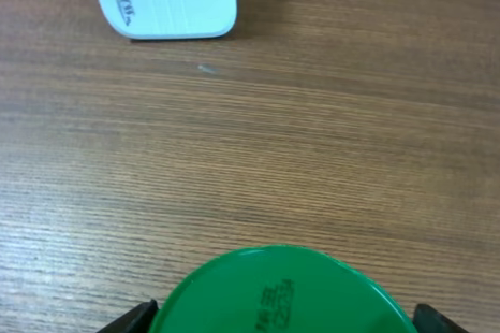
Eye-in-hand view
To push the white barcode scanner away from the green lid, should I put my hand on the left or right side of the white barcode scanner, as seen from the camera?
right
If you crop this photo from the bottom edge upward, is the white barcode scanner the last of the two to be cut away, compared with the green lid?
yes
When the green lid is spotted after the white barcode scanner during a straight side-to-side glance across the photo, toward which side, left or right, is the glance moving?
right
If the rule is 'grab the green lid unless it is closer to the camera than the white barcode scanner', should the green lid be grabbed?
no
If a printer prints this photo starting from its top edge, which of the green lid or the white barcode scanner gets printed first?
the white barcode scanner
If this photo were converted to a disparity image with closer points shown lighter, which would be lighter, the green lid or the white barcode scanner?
the green lid
